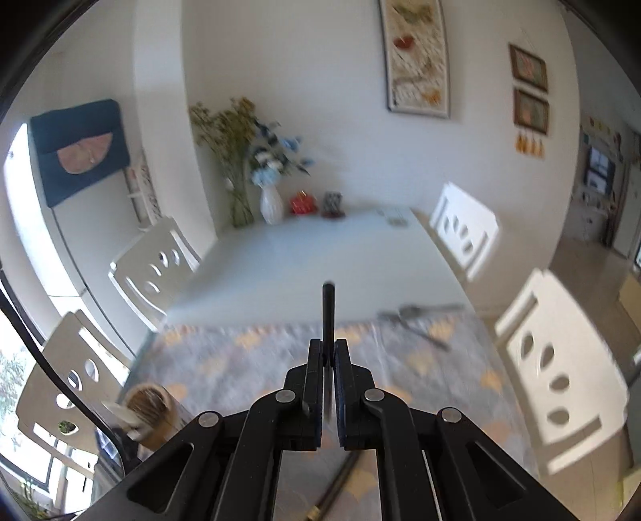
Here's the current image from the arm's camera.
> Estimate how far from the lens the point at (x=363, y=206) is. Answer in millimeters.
Roughly 1023 millimeters from the viewpoint.
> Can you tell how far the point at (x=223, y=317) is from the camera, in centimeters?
54.2 centimeters, roughly.
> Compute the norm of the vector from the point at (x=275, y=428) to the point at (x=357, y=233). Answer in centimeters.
Around 81.0 centimeters.
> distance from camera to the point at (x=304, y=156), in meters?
Its depth is about 0.874 meters.
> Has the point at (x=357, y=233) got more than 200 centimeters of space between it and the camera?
no
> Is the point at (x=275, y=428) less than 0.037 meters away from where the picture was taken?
no
